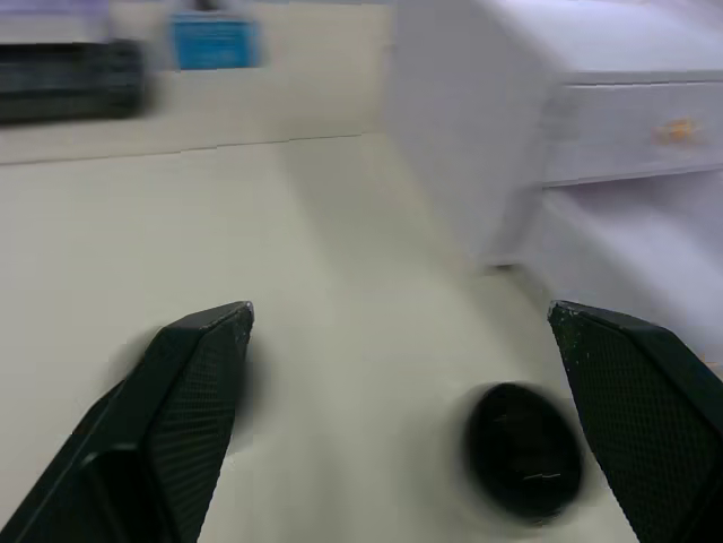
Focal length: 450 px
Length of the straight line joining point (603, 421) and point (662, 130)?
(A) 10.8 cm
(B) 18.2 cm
B
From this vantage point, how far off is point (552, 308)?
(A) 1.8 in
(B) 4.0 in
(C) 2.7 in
B
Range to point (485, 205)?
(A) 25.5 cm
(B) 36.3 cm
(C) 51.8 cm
A
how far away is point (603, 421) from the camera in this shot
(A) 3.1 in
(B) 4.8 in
A
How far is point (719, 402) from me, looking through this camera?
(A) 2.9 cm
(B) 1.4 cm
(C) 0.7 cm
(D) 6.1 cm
D
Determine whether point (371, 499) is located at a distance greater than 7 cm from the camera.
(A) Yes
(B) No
A
